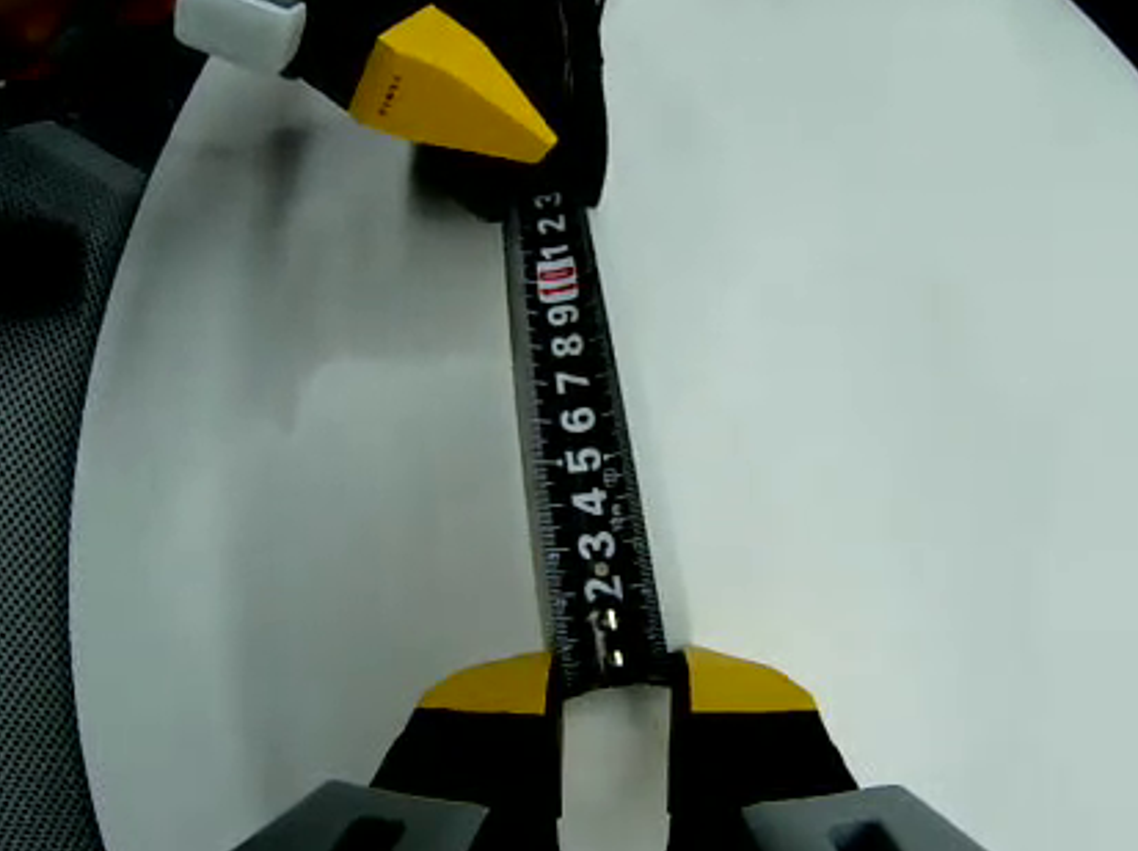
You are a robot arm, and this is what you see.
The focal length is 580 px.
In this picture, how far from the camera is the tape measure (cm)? It's 10.8 cm away.
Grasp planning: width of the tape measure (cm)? My estimate is 2.3 cm.
